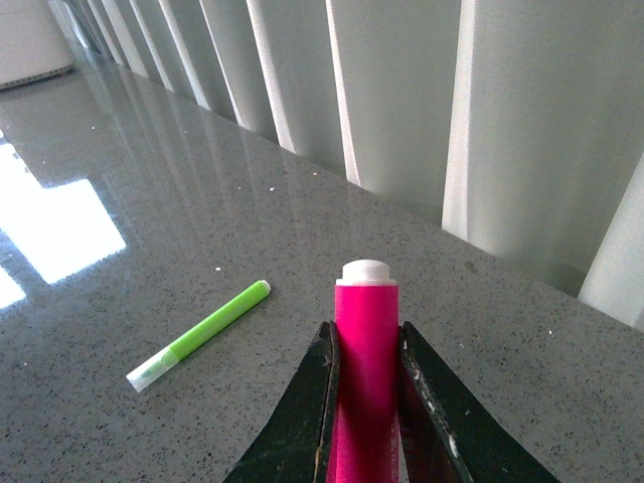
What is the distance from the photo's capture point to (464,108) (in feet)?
1.022

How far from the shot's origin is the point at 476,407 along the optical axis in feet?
0.228

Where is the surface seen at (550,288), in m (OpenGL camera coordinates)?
(0.192, -0.035, -0.335)

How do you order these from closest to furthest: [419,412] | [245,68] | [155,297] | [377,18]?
[419,412] → [377,18] → [155,297] → [245,68]

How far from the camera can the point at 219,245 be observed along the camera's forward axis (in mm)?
436

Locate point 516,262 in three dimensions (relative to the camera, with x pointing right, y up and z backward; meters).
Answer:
(0.190, -0.015, -0.390)

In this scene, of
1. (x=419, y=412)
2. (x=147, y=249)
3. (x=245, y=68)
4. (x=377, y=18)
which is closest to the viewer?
(x=419, y=412)

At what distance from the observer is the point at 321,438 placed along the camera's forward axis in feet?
0.207

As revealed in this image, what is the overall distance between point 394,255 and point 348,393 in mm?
306

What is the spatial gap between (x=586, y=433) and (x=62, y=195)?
0.672 meters

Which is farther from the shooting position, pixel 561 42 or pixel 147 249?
pixel 147 249

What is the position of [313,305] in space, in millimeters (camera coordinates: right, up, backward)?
(-8, -52, -351)

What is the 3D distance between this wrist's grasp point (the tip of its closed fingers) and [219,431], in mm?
218

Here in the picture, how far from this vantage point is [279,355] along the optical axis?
31.5 cm

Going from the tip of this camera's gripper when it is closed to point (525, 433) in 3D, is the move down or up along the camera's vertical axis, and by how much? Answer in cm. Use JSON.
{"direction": "down", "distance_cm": 9.5}

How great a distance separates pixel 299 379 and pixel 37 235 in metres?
0.568

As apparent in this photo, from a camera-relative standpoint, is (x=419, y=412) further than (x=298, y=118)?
No

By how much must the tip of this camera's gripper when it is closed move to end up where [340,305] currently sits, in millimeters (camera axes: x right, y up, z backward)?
(-4, 9, 7)

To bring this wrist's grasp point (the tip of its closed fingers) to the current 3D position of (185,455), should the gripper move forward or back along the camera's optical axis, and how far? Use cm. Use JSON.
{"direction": "forward", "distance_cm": 16.5}

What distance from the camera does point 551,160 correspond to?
1.070 feet

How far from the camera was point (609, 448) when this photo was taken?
23.6cm

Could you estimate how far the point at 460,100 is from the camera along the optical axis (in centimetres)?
31.4

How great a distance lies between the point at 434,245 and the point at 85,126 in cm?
76.3

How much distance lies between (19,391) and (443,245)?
39.2 cm

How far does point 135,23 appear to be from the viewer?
34.12 inches

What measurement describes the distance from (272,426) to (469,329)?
0.282 m

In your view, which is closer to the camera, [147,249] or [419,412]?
[419,412]
